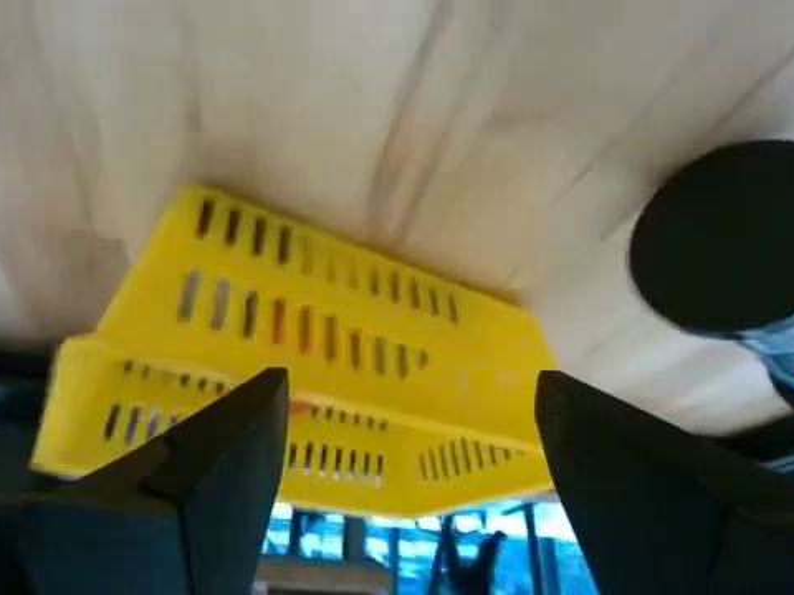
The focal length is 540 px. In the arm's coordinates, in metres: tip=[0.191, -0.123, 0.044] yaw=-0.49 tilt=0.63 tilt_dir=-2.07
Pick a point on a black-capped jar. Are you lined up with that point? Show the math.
Black-capped jar: at (760, 263)
Going straight down, the gripper lands at: (404, 183)
Error right in the image: about 0.073 m
Error up in the image: about 0.012 m, ignoring height (the point only appears below the landing spot because of the viewpoint)
Image right, in the arm's axes = (cos(yaw), sin(yaw)) = (cos(-0.49), sin(-0.49)) = (0.882, -0.471)
Image up, in the arm's axes = (-sin(yaw), cos(yaw)) = (0.471, 0.882)
Move = error right * image right + error up * image up = 0.073 * (0.882, -0.471) + 0.012 * (0.471, 0.882) = (0.070, -0.024) m
New position = tip + move = (0.191, -0.123) + (0.070, -0.024) = (0.261, -0.147) m
Length of the move = sqrt(0.070^2 + (-0.024)^2) = 0.074 m
Lined up (within 0.02 m)? 0.074 >= 0.02, so no
